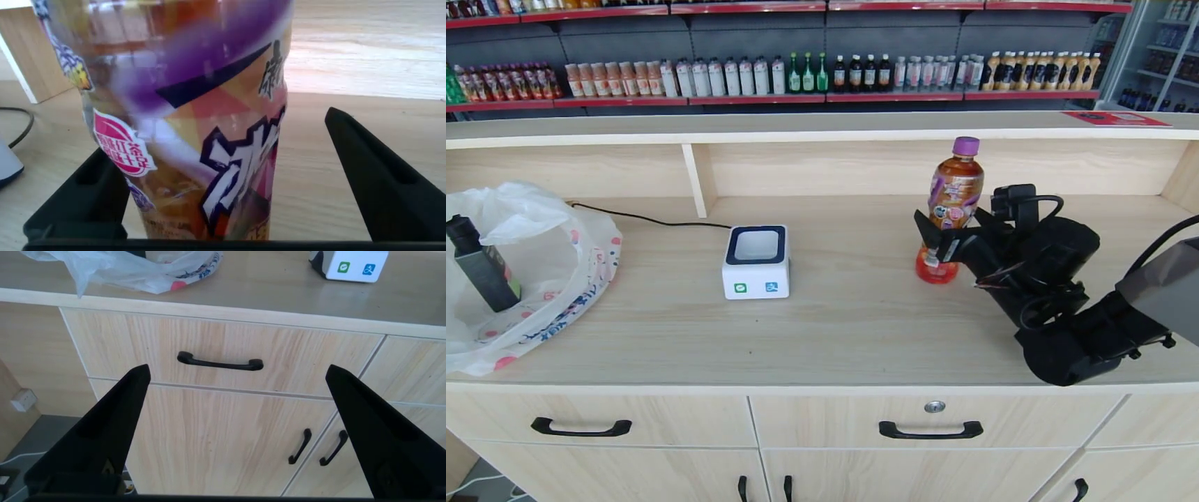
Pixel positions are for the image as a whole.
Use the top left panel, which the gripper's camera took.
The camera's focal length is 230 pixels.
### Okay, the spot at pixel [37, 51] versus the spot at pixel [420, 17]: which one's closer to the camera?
The spot at pixel [420, 17]

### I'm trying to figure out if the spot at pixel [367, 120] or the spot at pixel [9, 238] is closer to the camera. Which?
The spot at pixel [9, 238]

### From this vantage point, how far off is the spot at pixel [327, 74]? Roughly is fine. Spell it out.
Thirty-five centimetres

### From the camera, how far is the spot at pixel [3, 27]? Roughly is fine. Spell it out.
Thirty-seven centimetres

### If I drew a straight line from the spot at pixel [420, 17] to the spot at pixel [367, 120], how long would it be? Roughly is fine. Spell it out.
Fifteen centimetres

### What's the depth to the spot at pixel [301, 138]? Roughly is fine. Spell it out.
Twenty-eight centimetres

